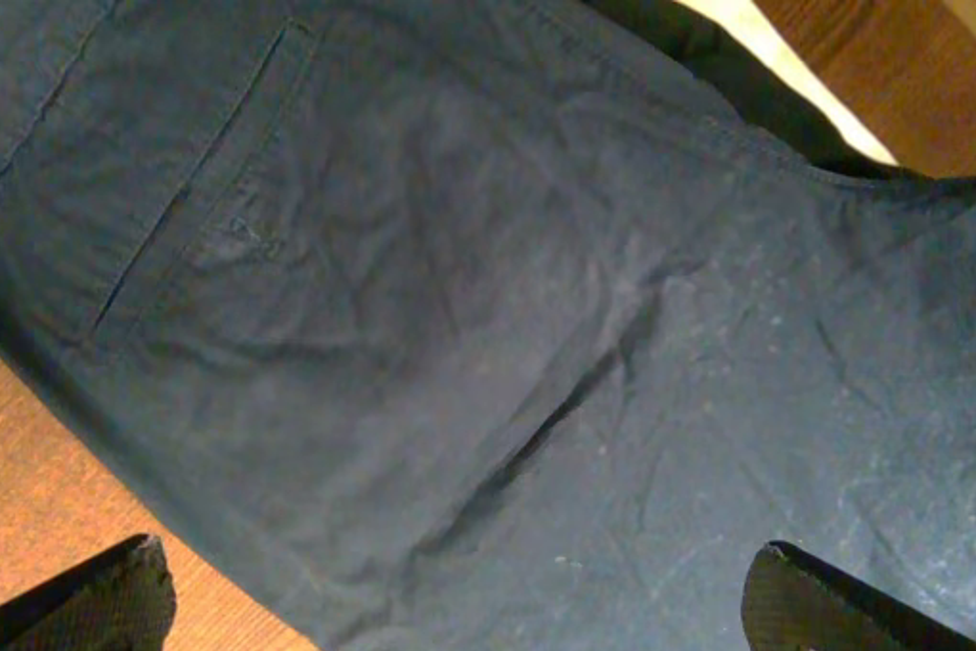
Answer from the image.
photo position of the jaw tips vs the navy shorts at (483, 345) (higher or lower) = lower
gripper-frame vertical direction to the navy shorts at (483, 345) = down
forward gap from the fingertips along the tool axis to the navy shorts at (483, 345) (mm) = 162
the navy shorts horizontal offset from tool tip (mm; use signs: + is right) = 10
